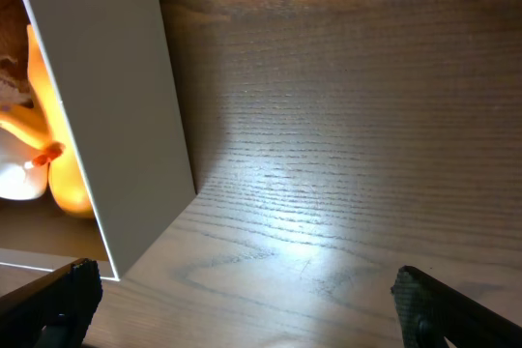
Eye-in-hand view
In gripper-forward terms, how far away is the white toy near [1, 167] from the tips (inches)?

4.2 in

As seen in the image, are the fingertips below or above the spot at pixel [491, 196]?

below

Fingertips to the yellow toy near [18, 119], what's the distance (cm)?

18.4 cm

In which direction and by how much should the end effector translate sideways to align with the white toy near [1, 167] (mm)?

154 mm to the left

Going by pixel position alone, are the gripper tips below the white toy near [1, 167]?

yes

